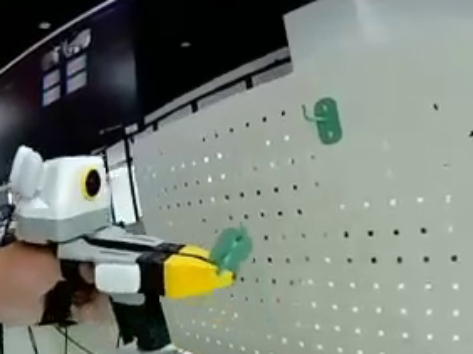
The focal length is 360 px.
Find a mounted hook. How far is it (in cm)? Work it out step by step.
Pixel: (322, 119)
Edges: (316, 101), (335, 143)
Size in the image = √((335 - 316)² + (143 - 101)²) = 46 px
Real size ≈ 4.5 cm
Distance = focal length · real size / size in the image = 360 · 4.5 / 46 = 35.2 cm
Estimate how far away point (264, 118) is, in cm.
37.4
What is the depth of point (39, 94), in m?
0.708
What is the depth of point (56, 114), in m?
0.704
